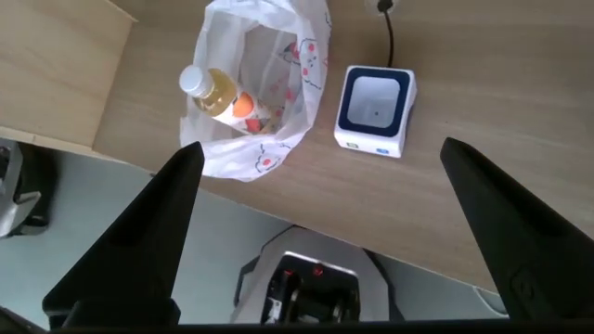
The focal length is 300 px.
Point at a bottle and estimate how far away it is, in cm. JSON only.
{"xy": [227, 103], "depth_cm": 42.6}
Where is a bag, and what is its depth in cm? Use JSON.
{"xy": [264, 36], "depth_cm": 56.3}
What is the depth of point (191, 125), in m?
0.516
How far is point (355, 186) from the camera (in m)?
0.467
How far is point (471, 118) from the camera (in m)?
0.423
